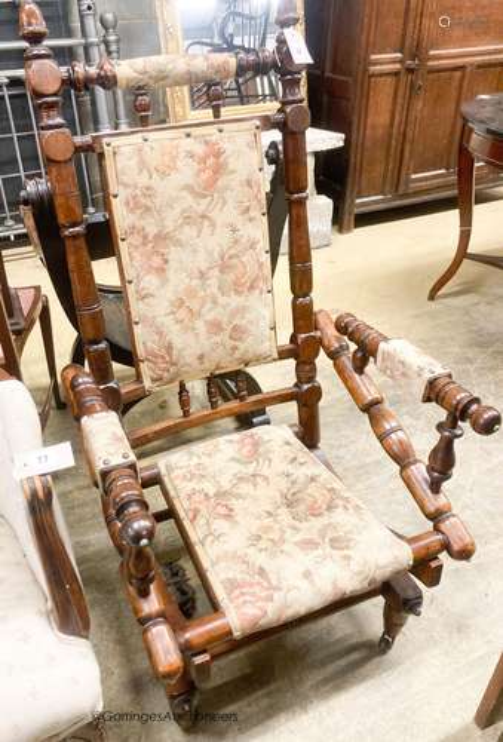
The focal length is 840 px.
the tapered table leg near (463, 215) or the floral upholstered backrest farther away: The tapered table leg.
camera range to the spot at pixel (242, 254): 1.78 meters.
true distance the tapered table leg near (463, 215) to the floral upholstered backrest near (193, 250): 1.81 meters.
depth reading for the floral upholstered seat cushion: 1.66 meters.
viewer distance to the spot at pixel (198, 493): 1.74 meters.
